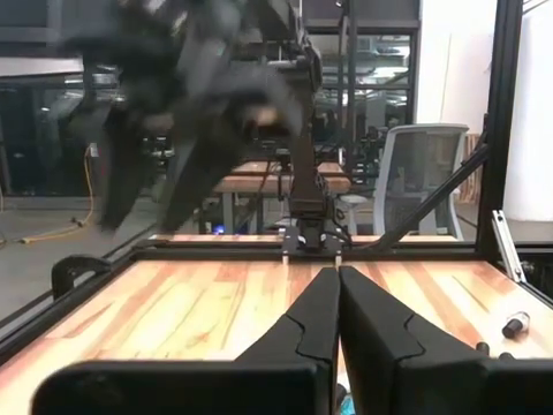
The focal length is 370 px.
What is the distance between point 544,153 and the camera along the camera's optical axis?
3410mm

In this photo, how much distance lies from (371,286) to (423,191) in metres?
1.87

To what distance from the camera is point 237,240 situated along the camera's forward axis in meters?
0.86

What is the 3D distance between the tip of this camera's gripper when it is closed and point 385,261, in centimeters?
68.0

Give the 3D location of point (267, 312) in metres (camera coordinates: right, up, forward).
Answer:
(-0.012, -0.155, 0.550)

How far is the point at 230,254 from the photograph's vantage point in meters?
0.78

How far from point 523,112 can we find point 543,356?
12.442ft

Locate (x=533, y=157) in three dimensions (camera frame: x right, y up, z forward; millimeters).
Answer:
(2520, 492, 3437)

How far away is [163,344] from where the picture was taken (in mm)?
479

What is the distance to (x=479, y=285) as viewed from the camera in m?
0.63

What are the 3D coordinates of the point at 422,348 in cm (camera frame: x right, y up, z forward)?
(2.4, -2.3, 5.9)

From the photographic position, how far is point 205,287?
645 mm

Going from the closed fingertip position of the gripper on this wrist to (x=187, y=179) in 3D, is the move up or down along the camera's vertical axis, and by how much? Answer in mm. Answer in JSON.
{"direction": "up", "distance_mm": 37}

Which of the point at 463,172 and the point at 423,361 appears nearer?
the point at 423,361

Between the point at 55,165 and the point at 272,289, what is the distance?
4561 mm

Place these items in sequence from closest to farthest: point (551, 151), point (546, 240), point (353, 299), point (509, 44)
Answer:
point (353, 299), point (509, 44), point (546, 240), point (551, 151)

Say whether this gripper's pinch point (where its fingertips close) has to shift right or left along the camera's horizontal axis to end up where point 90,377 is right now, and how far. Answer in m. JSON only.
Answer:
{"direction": "left", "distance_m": 0.037}

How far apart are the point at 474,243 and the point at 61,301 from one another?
770mm

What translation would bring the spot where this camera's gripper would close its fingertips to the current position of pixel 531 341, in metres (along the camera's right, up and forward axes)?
(0.313, -0.155, 0.346)

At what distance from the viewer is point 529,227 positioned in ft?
11.18

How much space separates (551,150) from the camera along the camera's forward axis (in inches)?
133.17

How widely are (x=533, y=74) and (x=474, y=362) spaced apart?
14.023 ft

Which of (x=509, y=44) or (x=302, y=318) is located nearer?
(x=302, y=318)

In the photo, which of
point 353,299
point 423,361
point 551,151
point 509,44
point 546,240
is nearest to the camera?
point 423,361

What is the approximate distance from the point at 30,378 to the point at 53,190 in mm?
4652

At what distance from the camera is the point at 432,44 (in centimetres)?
344.7
